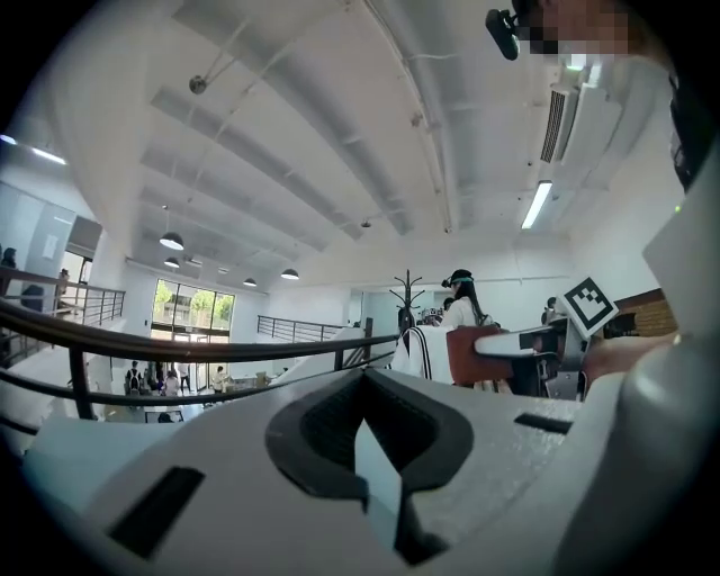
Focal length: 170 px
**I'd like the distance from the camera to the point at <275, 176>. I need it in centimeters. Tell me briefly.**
The point at <275, 176> sits 266.5 centimeters from the camera.

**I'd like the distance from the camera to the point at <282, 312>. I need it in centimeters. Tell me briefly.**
The point at <282, 312> sits 585.4 centimeters from the camera.

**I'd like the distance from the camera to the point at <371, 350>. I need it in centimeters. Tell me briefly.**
The point at <371, 350> sits 458.4 centimeters from the camera.

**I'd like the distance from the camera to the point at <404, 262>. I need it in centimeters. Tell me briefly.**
The point at <404, 262> sits 433.0 centimeters from the camera.

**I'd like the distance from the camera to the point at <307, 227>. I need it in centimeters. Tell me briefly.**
The point at <307, 227> sits 453.7 centimeters from the camera.

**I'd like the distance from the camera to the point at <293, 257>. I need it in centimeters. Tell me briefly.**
The point at <293, 257> sits 552.9 centimeters from the camera.

